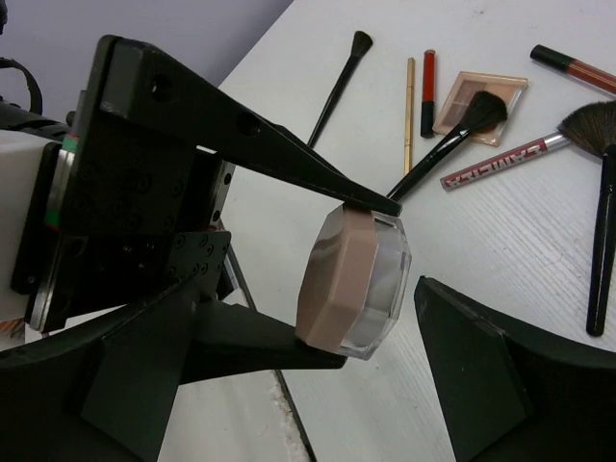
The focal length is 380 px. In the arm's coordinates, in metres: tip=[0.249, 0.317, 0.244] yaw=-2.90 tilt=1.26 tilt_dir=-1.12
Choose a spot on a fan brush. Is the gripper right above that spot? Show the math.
Fan brush: pixel (602, 192)
Going straight down, the gripper lands at: (318, 286)
Error right in the picture ≈ 0.124 m
Error up in the picture ≈ 0.096 m
Picture right, in the arm's axes = (cos(yaw), sin(yaw)) = (cos(-2.90), sin(-2.90)) = (-0.971, -0.239)
Picture up, in the arm's axes = (-sin(yaw), cos(yaw)) = (0.239, -0.971)
Move = error right × picture right + error up × picture up = 0.124 × (-0.971, -0.239) + 0.096 × (0.239, -0.971) = (-0.097, -0.123) m
Goal = tip + move = (0.249, 0.317) + (-0.097, -0.123) = (0.152, 0.194) m
Length of the move = √((-0.097)² + (-0.123)²) = 0.157 m
Lined up (within 0.02 m)? 0.157 ≥ 0.02, so no
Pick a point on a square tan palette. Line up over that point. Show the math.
Square tan palette: pixel (499, 86)
Going straight down, the gripper lands at: (318, 286)
Error right in the picture ≈ 0.071 m
Error up in the picture ≈ 0.225 m
Picture right, in the arm's axes = (cos(yaw), sin(yaw)) = (cos(-2.90), sin(-2.90)) = (-0.971, -0.239)
Picture up, in the arm's axes = (-sin(yaw), cos(yaw)) = (0.239, -0.971)
Move = error right × picture right + error up × picture up = 0.071 × (-0.971, -0.239) + 0.225 × (0.239, -0.971) = (-0.015, -0.235) m
Goal = tip + move = (0.249, 0.317) + (-0.015, -0.235) = (0.234, 0.082) m
Length of the move = √((-0.015)² + (-0.235)²) = 0.235 m
Already lined up (within 0.02 m)? 0.235 ≥ 0.02, so no
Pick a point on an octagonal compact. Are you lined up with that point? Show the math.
Octagonal compact: pixel (351, 281)
Going straight down, the gripper lands at: (318, 286)
Error right in the picture ≈ 0.017 m
Error up in the picture ≈ 0.000 m
Picture right, in the arm's axes = (cos(yaw), sin(yaw)) = (cos(-2.90), sin(-2.90)) = (-0.971, -0.239)
Picture up, in the arm's axes = (-sin(yaw), cos(yaw)) = (0.239, -0.971)
Move = error right × picture right + error up × picture up = 0.017 × (-0.971, -0.239) + 0.000 × (0.239, -0.971) = (-0.017, -0.004) m
Goal = tip + move = (0.249, 0.317) + (-0.017, -0.004) = (0.232, 0.313) m
Length of the move = √((-0.017)² + (-0.004)²) = 0.017 m
Lined up (within 0.02 m)? 0.017 < 0.02, so yes
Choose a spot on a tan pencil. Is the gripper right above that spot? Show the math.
Tan pencil: pixel (411, 110)
Going straight down, the gripper lands at: (318, 286)
Error right in the picture ≈ -0.017 m, ignoring height (the point only appears right of the landing spot because of the viewpoint)
Error up in the picture ≈ 0.235 m
Picture right, in the arm's axes = (cos(yaw), sin(yaw)) = (cos(-2.90), sin(-2.90)) = (-0.971, -0.239)
Picture up, in the arm's axes = (-sin(yaw), cos(yaw)) = (0.239, -0.971)
Move = error right × picture right + error up × picture up = -0.017 × (-0.971, -0.239) + 0.235 × (0.239, -0.971) = (0.073, -0.224) m
Goal = tip + move = (0.249, 0.317) + (0.073, -0.224) = (0.322, 0.093) m
Length of the move = √(0.073² + (-0.224)²) = 0.236 m
Lined up (within 0.02 m)? 0.236 ≥ 0.02, so no
